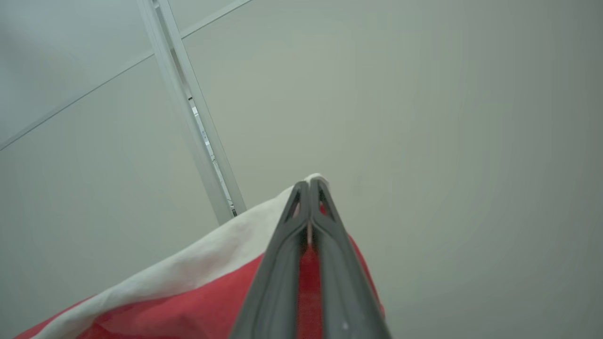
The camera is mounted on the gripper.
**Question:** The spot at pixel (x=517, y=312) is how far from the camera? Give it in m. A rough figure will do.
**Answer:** 0.48m.

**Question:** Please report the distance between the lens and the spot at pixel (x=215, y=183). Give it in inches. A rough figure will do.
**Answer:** 23in.

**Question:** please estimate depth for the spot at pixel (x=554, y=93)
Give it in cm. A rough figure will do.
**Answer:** 46cm.

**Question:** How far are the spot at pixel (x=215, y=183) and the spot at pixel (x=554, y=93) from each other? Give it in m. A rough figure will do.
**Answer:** 0.79m.

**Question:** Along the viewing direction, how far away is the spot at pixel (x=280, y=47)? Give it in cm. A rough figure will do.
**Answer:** 56cm.

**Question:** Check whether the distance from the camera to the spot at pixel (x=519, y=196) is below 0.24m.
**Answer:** No.

